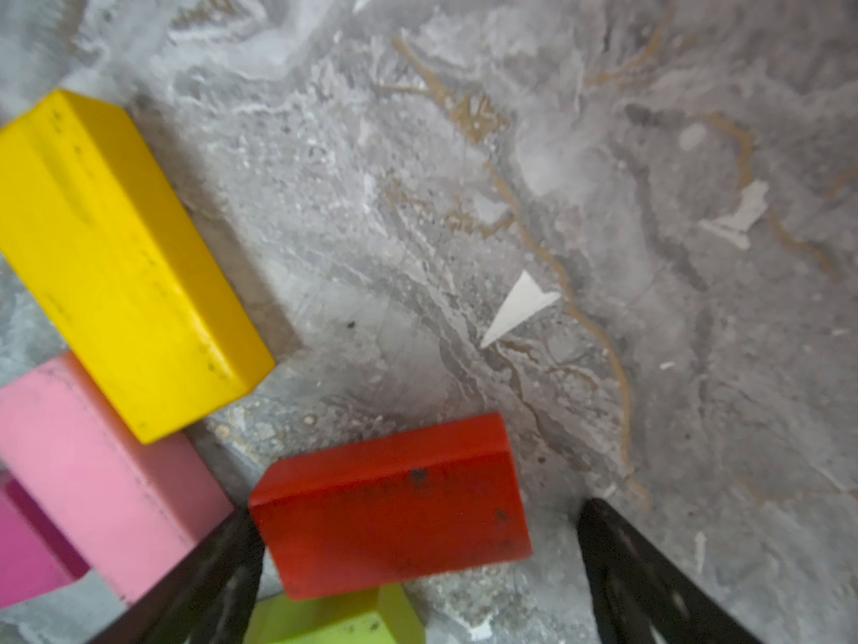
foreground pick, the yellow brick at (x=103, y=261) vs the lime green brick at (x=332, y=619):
yellow brick
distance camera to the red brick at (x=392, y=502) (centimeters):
7.9
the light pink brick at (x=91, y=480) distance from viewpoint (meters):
0.081
